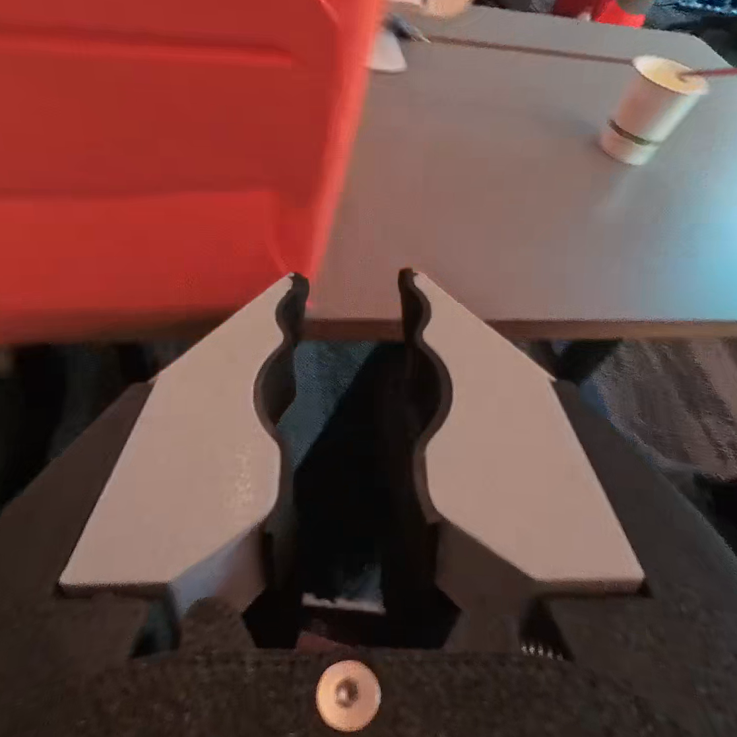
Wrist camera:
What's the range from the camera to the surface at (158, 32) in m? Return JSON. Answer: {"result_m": 0.230}
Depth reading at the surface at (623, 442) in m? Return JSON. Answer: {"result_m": 0.085}
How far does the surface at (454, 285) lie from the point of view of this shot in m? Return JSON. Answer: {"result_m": 0.517}
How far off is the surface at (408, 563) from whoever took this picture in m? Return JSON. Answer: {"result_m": 0.416}
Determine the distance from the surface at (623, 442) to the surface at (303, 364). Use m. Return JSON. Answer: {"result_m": 1.194}
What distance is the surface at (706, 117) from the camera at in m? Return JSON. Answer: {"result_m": 0.832}
